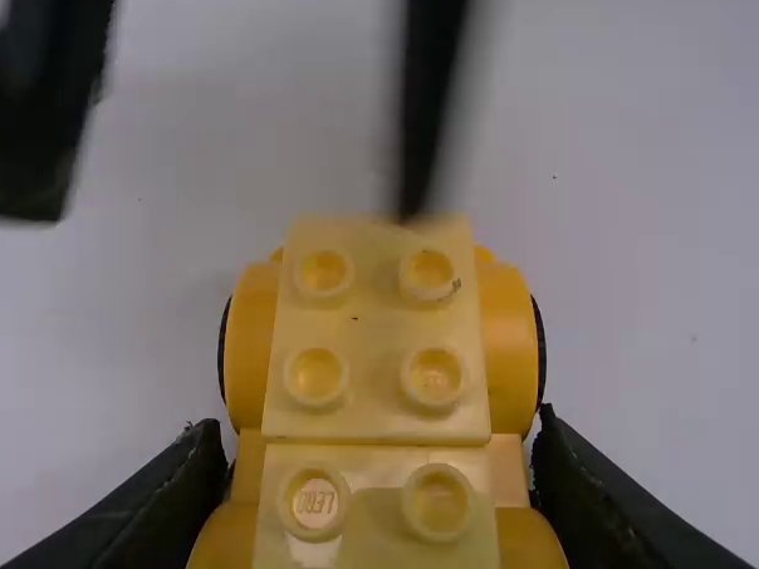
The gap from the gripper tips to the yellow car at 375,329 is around 0.033 meters.
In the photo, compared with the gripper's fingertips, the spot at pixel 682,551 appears lower.
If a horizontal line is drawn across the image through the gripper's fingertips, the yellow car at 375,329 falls above it.
